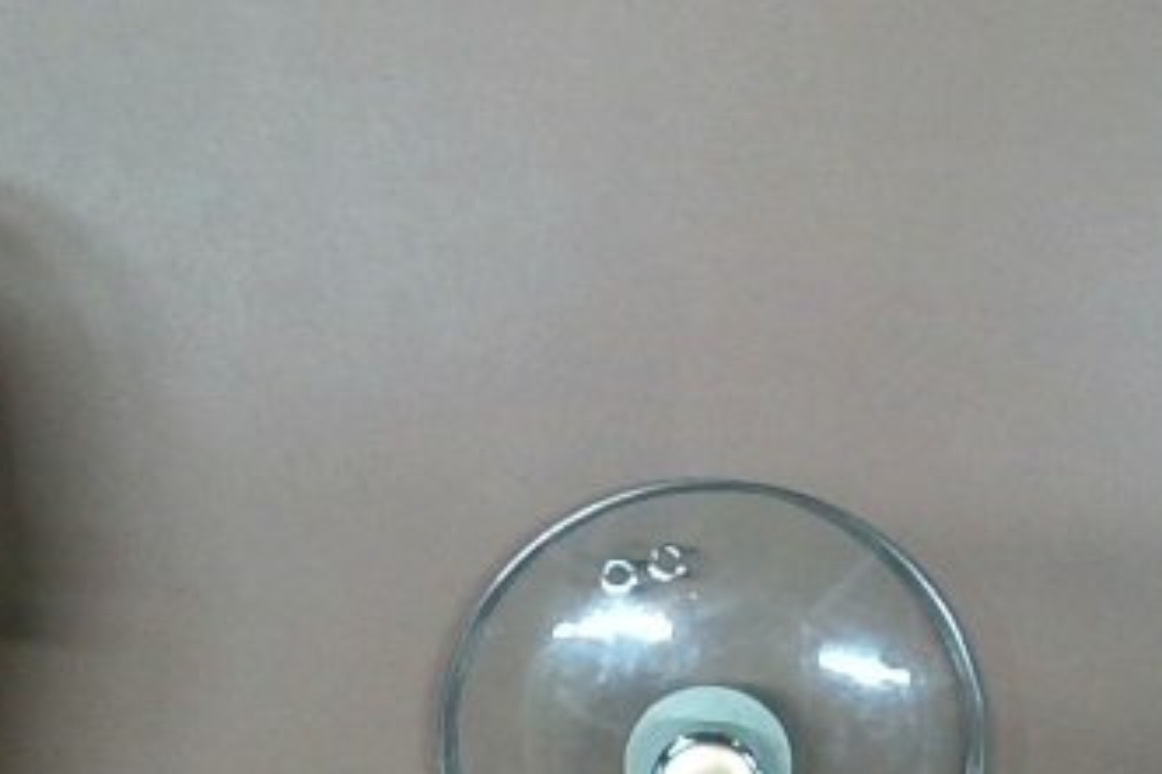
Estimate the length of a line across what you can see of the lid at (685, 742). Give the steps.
True size ≈ 24.3 cm
Edges: (442, 742), (985, 742)
Size in pixels = 985 - 442 = 543 px
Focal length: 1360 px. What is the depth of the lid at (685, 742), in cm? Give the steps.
Distance from the camera = focal length · true size / size in pixels = 1360 · 24.3 / 543 = 60.9 cm
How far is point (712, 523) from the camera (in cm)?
59.6
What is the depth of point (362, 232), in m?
0.582
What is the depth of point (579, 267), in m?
0.582
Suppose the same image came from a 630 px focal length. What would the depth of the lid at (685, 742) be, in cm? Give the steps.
Distance from the camera = focal length · true size / size in pixels = 630 · 24.3 / 543 = 28.2 cm
